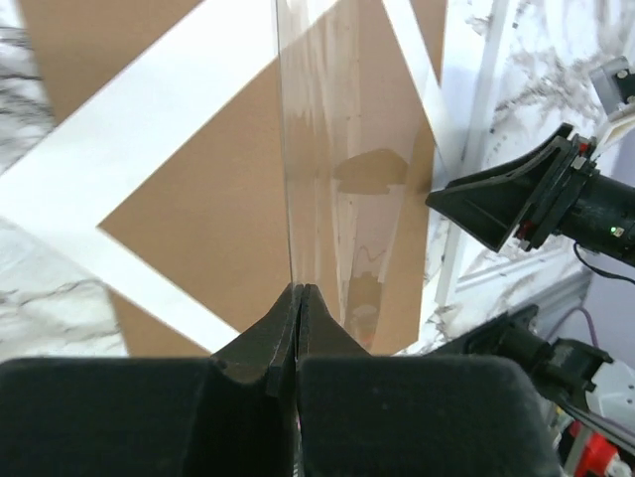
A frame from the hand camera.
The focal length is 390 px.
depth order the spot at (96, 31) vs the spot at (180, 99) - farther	spot at (180, 99)
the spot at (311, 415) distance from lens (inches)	1.2
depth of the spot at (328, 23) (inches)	10.7
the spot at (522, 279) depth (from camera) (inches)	24.0
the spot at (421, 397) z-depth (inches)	1.2
